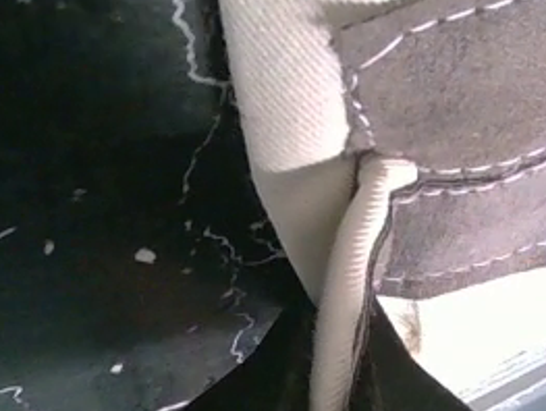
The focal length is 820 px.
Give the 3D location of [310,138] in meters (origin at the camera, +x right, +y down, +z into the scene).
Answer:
(0.005, -0.008, 0.098)

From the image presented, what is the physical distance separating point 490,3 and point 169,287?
0.063 meters

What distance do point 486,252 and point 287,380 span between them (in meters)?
0.053

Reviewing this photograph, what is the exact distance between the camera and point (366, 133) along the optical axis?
10.1cm

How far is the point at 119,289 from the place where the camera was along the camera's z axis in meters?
0.119

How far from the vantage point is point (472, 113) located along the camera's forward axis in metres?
0.103

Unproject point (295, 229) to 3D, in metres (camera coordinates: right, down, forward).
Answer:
(0.003, 0.003, 0.113)

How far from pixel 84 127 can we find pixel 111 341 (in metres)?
0.049

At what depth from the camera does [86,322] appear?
0.122m

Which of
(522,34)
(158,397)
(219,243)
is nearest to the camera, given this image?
(522,34)

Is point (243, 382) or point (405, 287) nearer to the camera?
point (243, 382)

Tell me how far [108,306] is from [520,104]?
65 mm

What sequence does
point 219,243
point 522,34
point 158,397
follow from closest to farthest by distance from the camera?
point 522,34
point 219,243
point 158,397

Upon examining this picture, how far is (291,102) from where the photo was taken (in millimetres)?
93

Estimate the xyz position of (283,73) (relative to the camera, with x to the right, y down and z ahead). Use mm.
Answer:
(1, -14, 89)

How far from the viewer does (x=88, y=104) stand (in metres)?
0.088

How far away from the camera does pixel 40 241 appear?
0.102m

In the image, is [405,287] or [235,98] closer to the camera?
[235,98]

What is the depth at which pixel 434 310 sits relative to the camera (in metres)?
0.151

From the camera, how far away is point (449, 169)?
11.1cm

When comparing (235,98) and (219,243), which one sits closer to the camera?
(235,98)

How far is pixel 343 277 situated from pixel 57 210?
36mm
